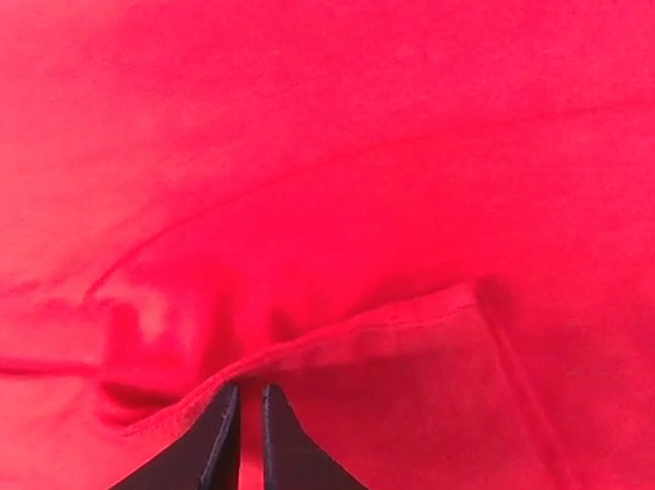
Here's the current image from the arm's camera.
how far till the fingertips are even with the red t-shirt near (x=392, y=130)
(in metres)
0.046 meters
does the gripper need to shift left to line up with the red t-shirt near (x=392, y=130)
nope
